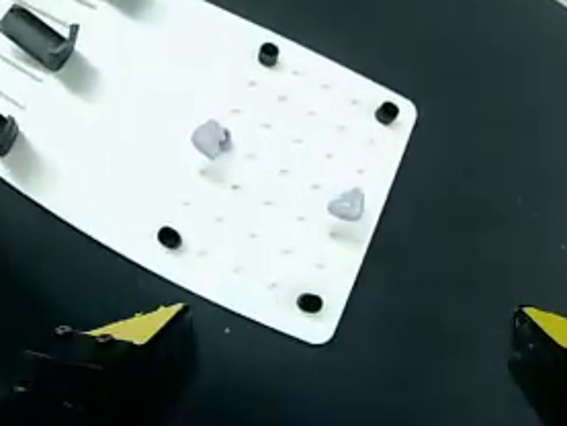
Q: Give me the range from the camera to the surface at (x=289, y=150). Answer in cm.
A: 24.4
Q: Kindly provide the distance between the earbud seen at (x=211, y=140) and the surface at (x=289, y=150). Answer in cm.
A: 5.4
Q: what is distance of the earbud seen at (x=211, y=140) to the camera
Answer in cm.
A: 20.7
